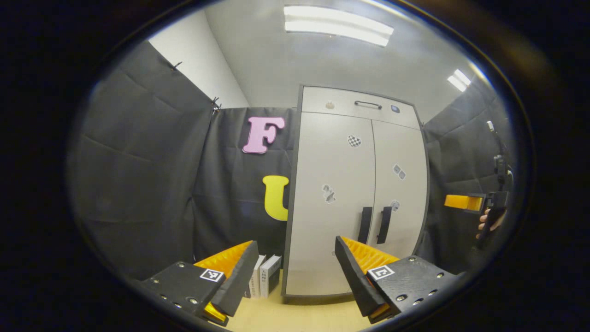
Find the distance between the point at <362, 267> and the camera. A rough figure will do. Use a full sentence.
=> The distance from the camera to the point at <362, 267> is 8 centimetres.
Find the distance between the point at <341, 62> and the point at <351, 152>. A rough figure will do. Use a full sentence.
=> The Euclidean distance from the point at <341, 62> to the point at <351, 152> measures 210 centimetres.
I want to know how far the point at <261, 108> is from the point at <271, 134>. A rough figure will do. Use a full sentence.
=> Taking depth into account, the point at <261, 108> and the point at <271, 134> are 34 centimetres apart.
